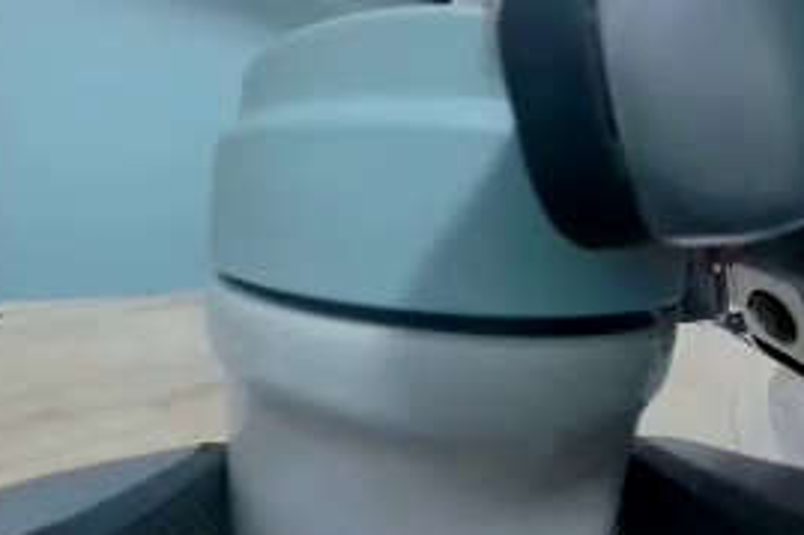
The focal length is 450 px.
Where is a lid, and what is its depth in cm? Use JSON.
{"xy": [366, 183], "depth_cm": 4.6}
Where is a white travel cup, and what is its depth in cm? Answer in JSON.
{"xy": [446, 375], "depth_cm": 4.7}
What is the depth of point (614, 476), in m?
0.061
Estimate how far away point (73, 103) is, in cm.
73.9
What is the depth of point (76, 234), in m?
0.774
